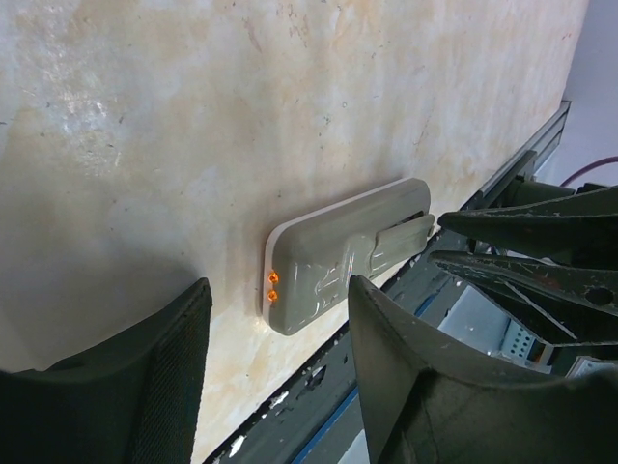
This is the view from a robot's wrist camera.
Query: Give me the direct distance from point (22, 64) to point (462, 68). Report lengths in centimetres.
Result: Around 26.7 centimetres.
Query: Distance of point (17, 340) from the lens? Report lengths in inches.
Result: Around 4.0 inches.
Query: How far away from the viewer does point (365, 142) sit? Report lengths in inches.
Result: Around 8.3 inches.
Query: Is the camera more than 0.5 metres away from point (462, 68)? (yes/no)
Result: No.
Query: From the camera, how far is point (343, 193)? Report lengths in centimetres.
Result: Around 20.9 centimetres.
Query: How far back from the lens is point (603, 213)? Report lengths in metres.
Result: Around 0.193 metres.
